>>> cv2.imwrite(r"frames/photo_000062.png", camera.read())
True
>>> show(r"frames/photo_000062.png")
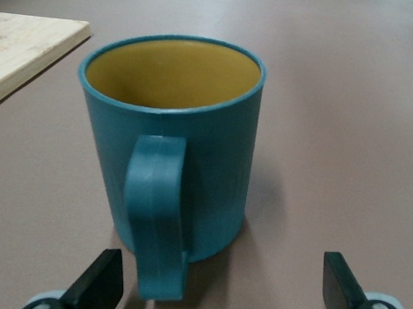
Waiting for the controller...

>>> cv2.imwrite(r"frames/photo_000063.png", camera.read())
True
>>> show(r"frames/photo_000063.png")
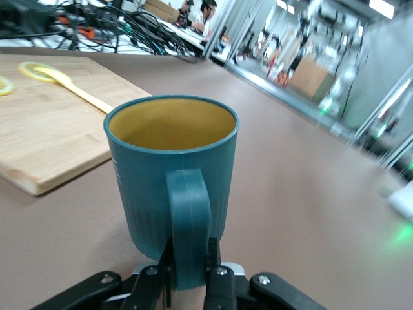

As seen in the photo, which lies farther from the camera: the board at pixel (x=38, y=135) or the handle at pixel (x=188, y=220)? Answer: the board
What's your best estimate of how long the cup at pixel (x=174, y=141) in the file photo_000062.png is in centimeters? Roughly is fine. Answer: 12 centimetres
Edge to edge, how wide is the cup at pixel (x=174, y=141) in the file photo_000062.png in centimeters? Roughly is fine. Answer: 7 centimetres
